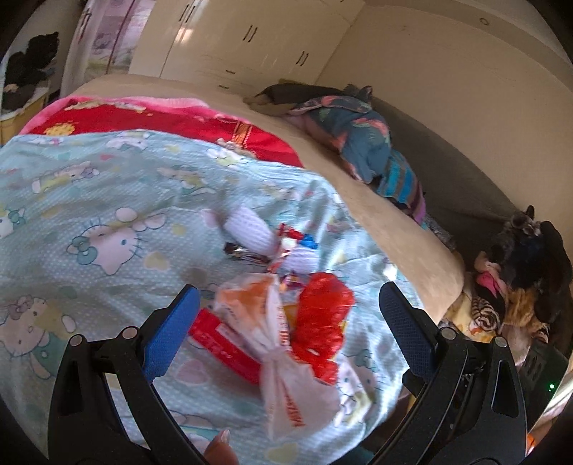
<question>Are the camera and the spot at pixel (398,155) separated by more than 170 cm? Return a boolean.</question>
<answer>false</answer>
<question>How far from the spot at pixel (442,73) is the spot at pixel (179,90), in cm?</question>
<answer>about 230.6 cm</answer>
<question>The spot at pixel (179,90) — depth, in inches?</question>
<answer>about 37.9 in</answer>
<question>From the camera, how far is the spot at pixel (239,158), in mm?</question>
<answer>about 505 mm</answer>
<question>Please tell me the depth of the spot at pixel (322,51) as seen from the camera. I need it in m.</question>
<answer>about 2.279 m</answer>
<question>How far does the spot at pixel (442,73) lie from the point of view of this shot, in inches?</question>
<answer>about 53.1 in</answer>
